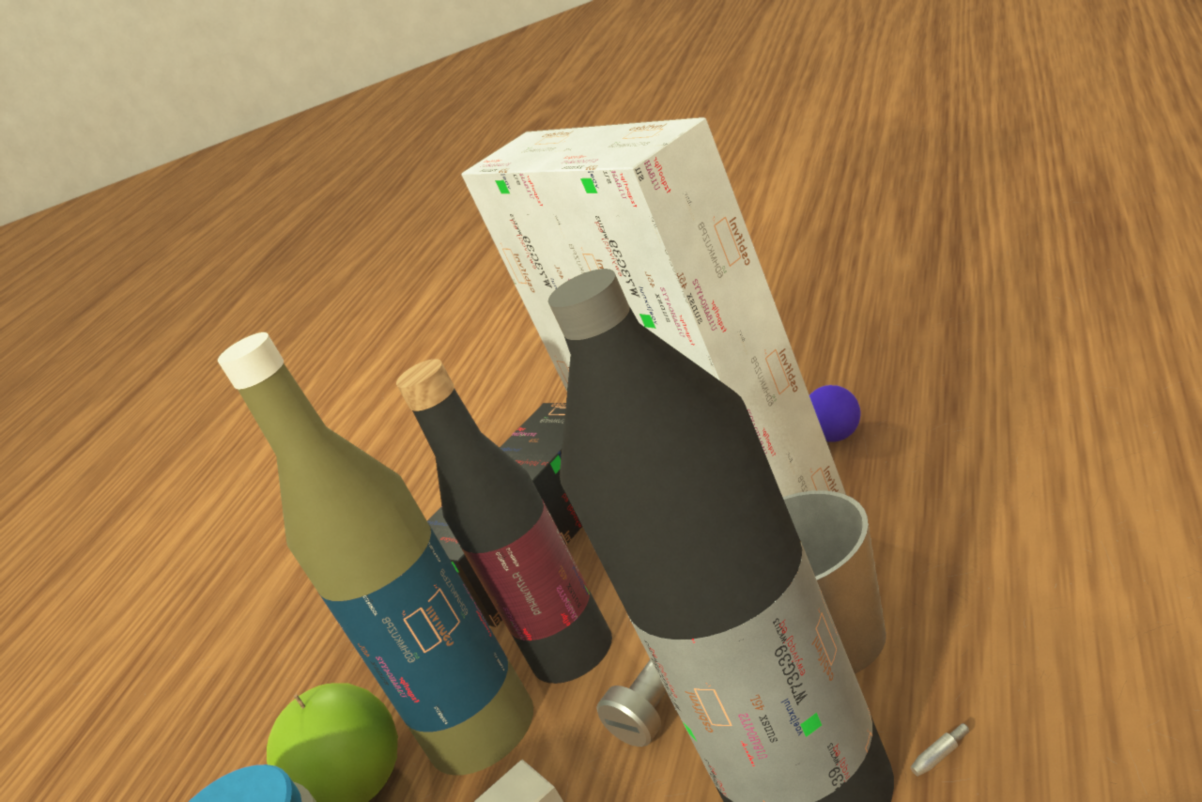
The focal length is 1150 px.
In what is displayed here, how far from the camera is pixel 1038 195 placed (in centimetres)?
108.3

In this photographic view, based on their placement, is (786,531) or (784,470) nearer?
(786,531)

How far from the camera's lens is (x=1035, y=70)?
135.9cm

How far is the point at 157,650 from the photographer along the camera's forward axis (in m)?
1.020

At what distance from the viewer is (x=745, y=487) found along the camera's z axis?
0.483m

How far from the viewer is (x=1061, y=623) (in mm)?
636

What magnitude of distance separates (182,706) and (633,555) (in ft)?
1.931

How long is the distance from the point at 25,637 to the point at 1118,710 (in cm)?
101.8

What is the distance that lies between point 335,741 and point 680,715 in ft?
0.829

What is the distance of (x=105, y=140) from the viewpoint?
3.790 m

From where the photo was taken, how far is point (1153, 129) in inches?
43.50

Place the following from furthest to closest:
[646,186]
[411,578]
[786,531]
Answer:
[411,578] → [646,186] → [786,531]

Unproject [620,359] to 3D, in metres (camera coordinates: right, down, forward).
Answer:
(0.008, -0.017, 0.468)

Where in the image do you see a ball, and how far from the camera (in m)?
(836, 411), 0.846 m

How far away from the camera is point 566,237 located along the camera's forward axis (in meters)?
0.700

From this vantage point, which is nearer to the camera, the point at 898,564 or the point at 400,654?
the point at 400,654

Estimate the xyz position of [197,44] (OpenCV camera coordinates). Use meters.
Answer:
(-1.229, -1.086, 3.500)

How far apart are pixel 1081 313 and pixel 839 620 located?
394mm
